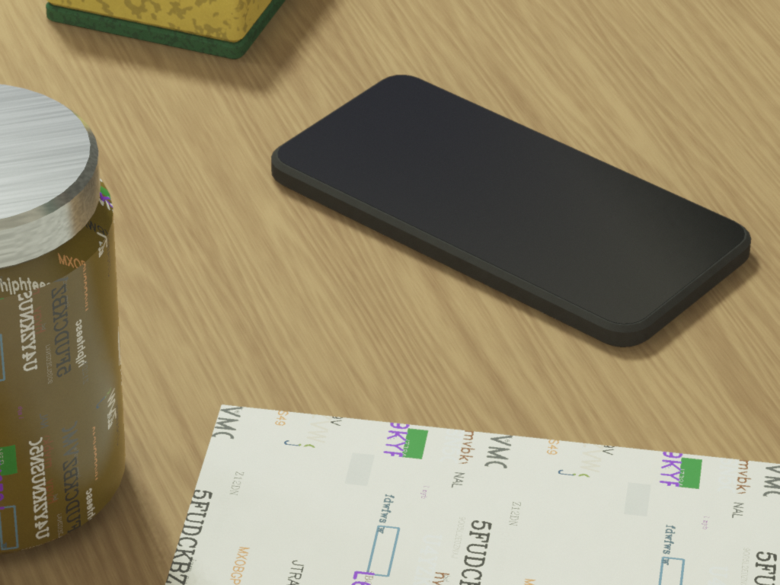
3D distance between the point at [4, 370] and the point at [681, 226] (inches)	9.5
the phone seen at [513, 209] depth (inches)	36.3
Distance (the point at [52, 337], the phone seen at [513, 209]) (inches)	8.0
